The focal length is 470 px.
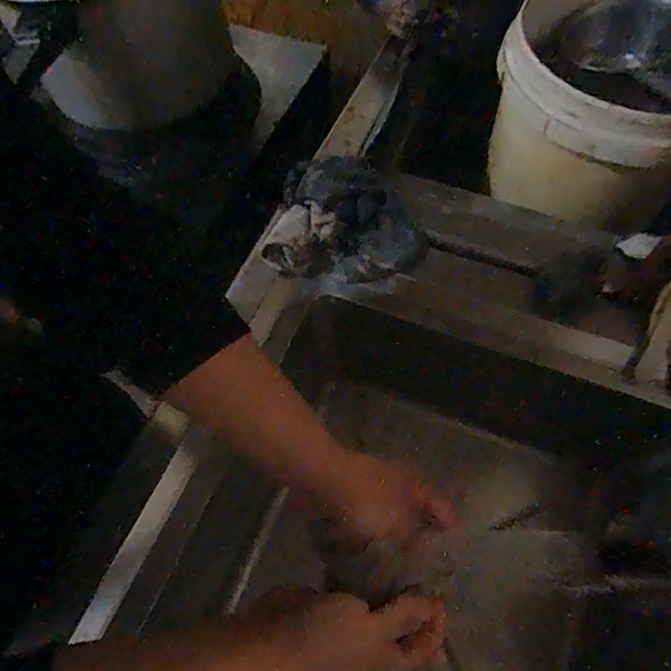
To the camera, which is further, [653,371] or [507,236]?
[507,236]

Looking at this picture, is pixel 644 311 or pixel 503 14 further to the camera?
pixel 503 14

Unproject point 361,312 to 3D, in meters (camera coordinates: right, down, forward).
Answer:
(0.029, -0.025, 0.525)

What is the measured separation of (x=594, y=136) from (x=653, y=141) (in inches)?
2.27

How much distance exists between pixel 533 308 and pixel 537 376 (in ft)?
0.237

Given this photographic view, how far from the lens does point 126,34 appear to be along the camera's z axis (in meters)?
0.576

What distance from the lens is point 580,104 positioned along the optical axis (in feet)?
1.662

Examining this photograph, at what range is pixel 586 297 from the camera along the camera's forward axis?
491mm

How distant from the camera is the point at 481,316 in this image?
506mm

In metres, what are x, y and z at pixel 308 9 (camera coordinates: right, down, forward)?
(-0.058, -0.696, 1.050)

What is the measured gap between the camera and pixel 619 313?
47.7cm

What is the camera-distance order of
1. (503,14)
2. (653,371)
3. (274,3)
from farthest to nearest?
(274,3)
(503,14)
(653,371)

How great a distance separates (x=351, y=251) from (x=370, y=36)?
2.436ft

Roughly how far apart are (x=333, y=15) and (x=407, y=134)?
426 millimetres

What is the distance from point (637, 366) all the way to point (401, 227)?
0.913ft

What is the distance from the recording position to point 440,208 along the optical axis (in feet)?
1.786

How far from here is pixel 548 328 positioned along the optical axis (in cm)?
48.9

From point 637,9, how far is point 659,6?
24 millimetres

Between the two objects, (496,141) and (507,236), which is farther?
(496,141)

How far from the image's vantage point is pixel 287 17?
1.086 meters

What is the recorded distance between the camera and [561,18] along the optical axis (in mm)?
724

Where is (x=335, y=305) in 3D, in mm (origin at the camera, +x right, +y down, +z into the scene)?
(0, -33, 526)

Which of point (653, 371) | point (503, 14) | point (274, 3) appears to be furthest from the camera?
point (274, 3)
